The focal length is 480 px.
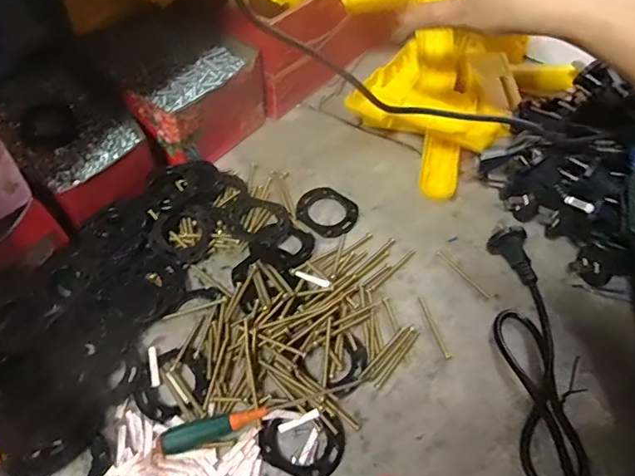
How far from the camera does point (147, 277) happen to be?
16.02 inches

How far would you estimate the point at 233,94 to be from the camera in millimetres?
464

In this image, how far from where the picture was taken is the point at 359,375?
0.37 metres

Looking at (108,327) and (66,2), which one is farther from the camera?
(66,2)

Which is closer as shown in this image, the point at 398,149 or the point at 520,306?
the point at 520,306

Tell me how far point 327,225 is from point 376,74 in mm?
183

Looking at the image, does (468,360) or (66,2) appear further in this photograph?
(66,2)

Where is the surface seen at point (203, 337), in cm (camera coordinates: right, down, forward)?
(-9.2, 7.9, 37.8)

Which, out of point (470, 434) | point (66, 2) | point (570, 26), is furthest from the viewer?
point (66, 2)

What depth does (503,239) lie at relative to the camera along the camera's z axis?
1.376 ft

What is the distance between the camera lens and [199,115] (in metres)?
0.44

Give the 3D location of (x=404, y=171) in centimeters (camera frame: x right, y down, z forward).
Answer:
(8.6, -6.8, 50.1)

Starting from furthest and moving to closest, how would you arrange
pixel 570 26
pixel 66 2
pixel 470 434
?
pixel 66 2 → pixel 470 434 → pixel 570 26

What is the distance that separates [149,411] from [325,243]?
0.665 feet

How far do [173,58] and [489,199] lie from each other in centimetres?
35.8

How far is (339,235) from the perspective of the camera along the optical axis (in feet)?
1.47

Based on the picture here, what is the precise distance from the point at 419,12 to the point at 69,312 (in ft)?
1.17

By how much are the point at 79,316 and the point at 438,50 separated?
39.9cm

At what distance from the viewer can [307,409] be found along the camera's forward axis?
1.133 ft

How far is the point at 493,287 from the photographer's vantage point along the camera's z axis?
42.2cm

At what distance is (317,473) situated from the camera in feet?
1.07

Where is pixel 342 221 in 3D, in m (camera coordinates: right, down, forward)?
(0.021, -0.016, 0.457)

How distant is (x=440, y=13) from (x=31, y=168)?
37.2 cm
